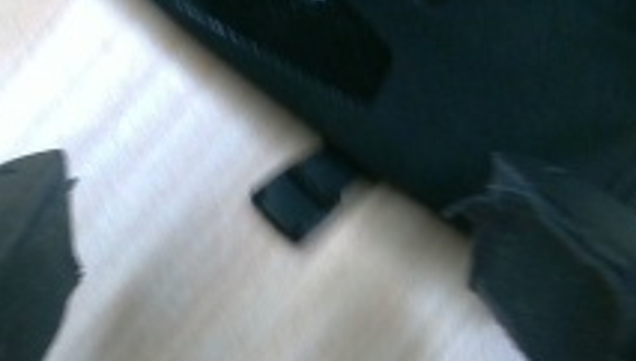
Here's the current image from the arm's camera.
Input: The black glove at (x=434, y=16) — depth? Tell me briefly.
Output: Close to 138 millimeters.
Input: What's the range from the camera to the point at (x=37, y=22)? Answer in a sentence.
Output: The camera is 135 millimeters from the point at (x=37, y=22).
Input: Which is the more faraway one, the point at (x=425, y=58) or the point at (x=156, y=353)? Answer in a sentence.
Output: The point at (x=425, y=58) is the more distant one.
Input: Ranking the point at (x=598, y=272) and the point at (x=401, y=204) by distance from the camera, which comes out farther? Answer in a sentence.
Output: The point at (x=401, y=204) is farther.
Input: I'd like to know the distance between the point at (x=425, y=58) and the black glove at (x=434, y=16). Tell me briefly.
Output: Best guess: 10 millimeters.
Input: Give the depth of the point at (x=111, y=114) relative to the camera. Tell me briefly.
Output: Close to 129 millimeters.
Input: How far is the point at (x=300, y=350) away from the point at (x=37, y=22)? Tell me briefly.
Output: 89 millimeters
Input: the depth at the point at (x=300, y=350)? Answer in a sentence.
Output: It's roughly 116 millimeters from the lens.
